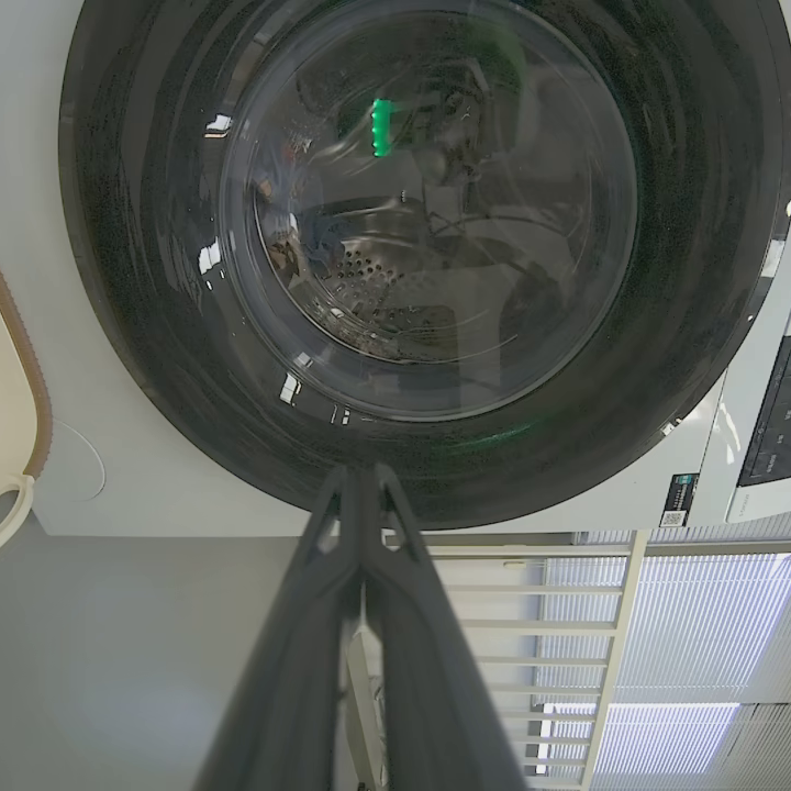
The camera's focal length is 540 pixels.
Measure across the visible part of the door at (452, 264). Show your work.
Real span ≈ 43.4 cm
Opposite edges: (78, 264), (761, 264)
Apparent span = 761 - 78 = 683 px
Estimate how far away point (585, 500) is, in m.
0.474
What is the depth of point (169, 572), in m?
0.880
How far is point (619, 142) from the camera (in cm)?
33.7
